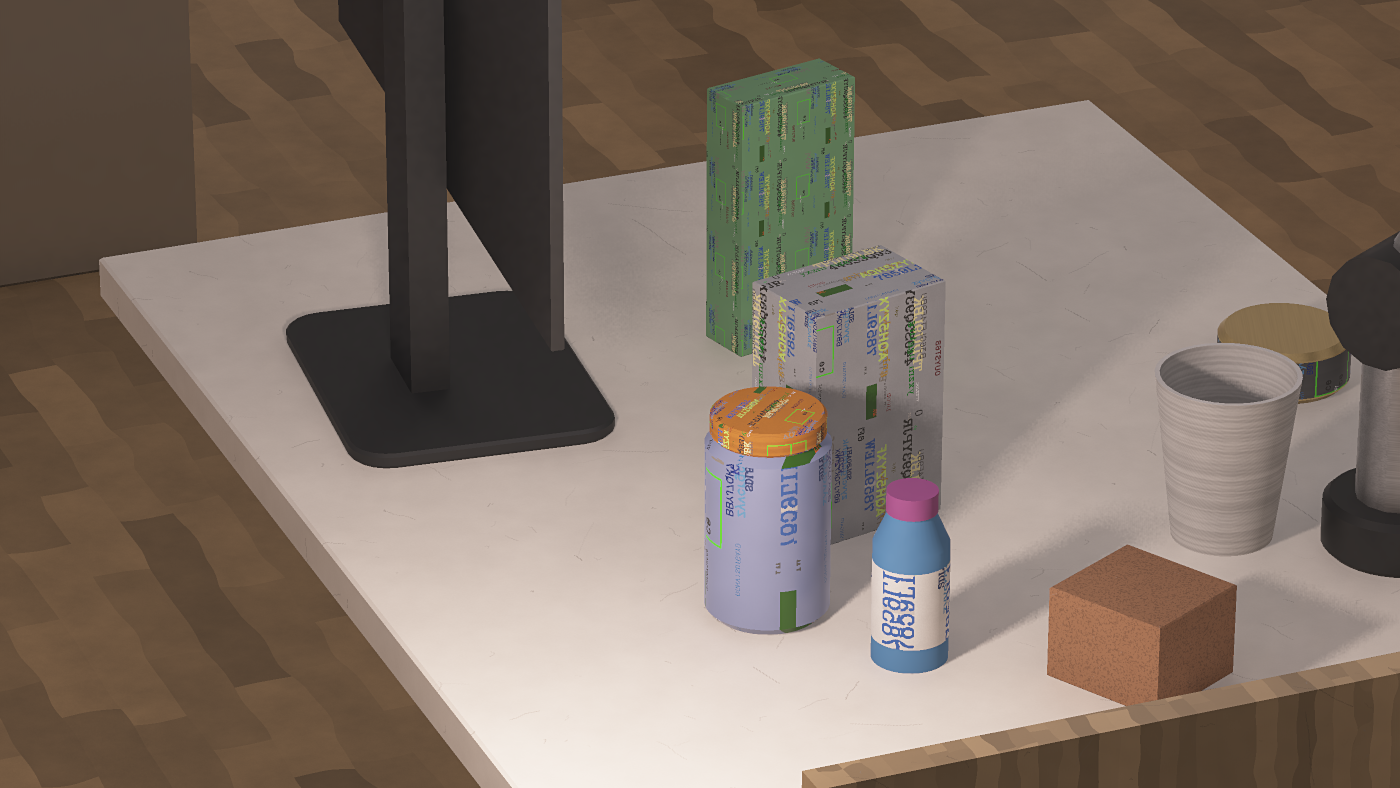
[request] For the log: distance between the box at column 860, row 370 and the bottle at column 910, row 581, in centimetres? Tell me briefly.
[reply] Straight line: 18 centimetres.
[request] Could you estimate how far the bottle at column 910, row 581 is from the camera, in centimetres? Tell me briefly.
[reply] Around 339 centimetres.
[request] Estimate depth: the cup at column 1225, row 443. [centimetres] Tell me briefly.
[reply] About 351 centimetres from the camera.
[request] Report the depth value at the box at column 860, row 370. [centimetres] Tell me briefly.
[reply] I'd say 352 centimetres.
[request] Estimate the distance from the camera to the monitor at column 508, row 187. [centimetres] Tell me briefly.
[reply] Around 352 centimetres.
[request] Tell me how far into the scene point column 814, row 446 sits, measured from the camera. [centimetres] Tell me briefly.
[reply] It's about 341 centimetres away.
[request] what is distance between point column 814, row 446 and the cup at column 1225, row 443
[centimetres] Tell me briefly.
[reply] 26 centimetres or so.
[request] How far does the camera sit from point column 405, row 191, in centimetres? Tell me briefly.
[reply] 367 centimetres, roughly.
